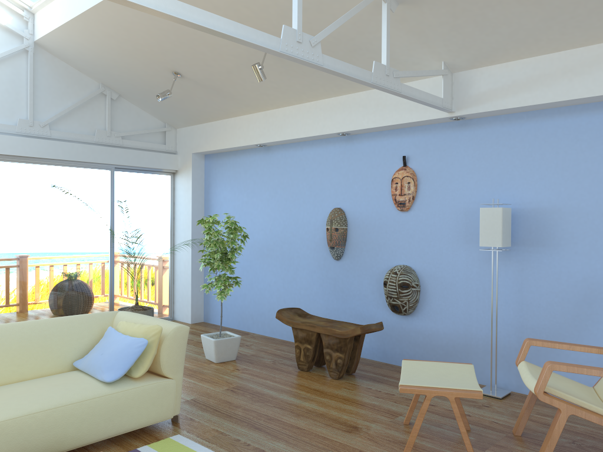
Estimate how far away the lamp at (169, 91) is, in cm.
545.9
